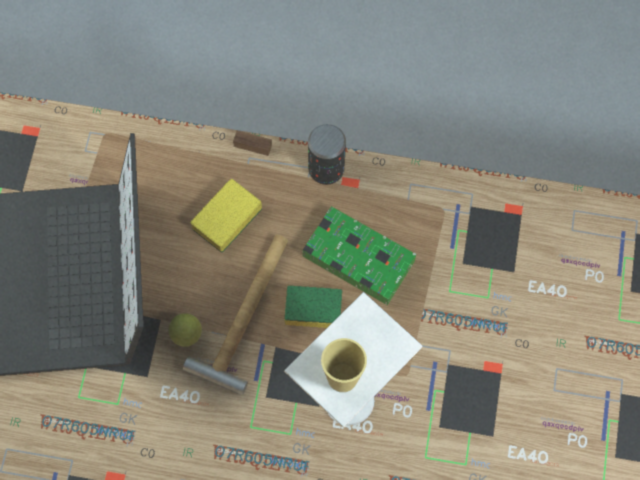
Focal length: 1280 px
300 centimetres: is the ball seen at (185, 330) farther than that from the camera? No
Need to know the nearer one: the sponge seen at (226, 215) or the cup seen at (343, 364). Of the sponge seen at (226, 215) and the cup seen at (343, 364), the camera is closer to the cup.
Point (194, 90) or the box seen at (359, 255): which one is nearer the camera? Depth-wise, of point (194, 90) and the box seen at (359, 255), the nearer is the box seen at (359, 255).
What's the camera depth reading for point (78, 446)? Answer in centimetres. The distance between the lens and point (78, 446) is 215 centimetres.
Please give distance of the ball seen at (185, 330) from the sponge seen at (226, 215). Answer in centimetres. Measured point to point, the ball seen at (185, 330) and the sponge seen at (226, 215) are 23 centimetres apart.
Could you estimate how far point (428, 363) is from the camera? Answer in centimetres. Point (428, 363) sits 221 centimetres from the camera.
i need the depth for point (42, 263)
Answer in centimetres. From where the picture was taken, point (42, 263) is about 225 centimetres away.
